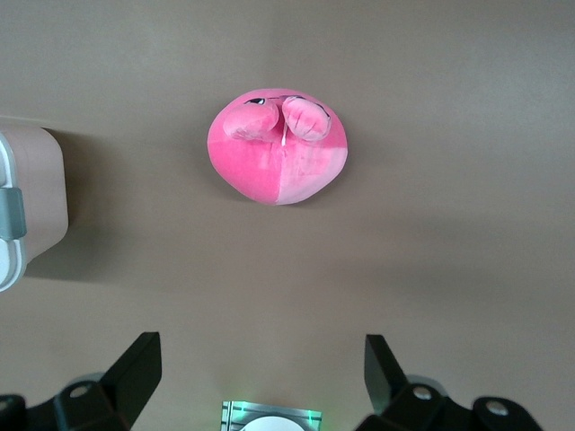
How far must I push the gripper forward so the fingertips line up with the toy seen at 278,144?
About 24.3 cm
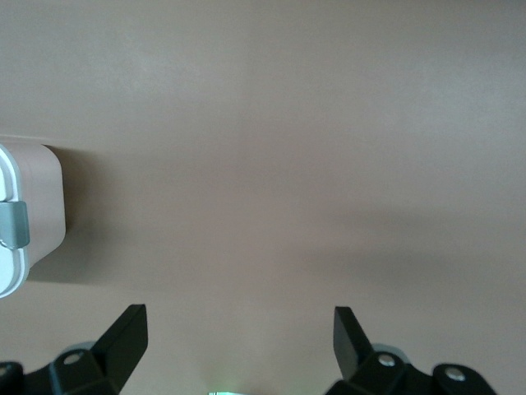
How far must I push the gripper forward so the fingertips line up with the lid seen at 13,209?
About 25.4 cm
